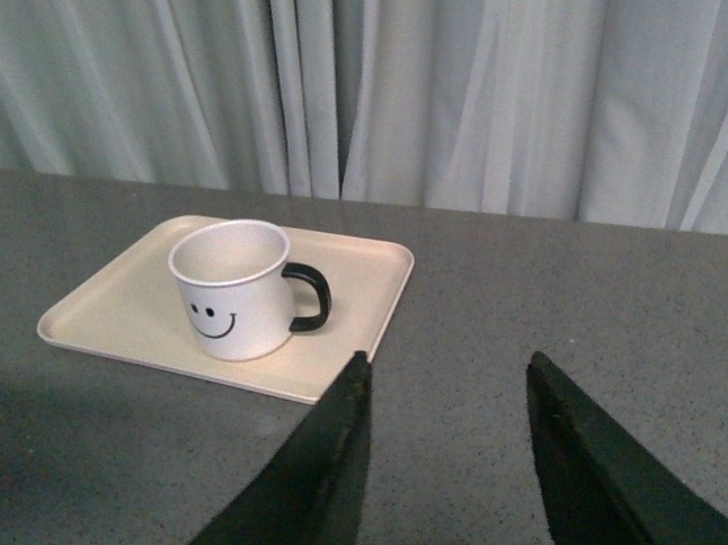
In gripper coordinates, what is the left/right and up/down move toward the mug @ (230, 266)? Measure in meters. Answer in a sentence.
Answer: Move the gripper 0.166 meters to the left and 0.175 meters down.
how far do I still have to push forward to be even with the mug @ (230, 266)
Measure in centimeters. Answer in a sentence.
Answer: In the pointing direction, the distance still to close between the jaws and the mug @ (230, 266) is 31.6 centimeters.
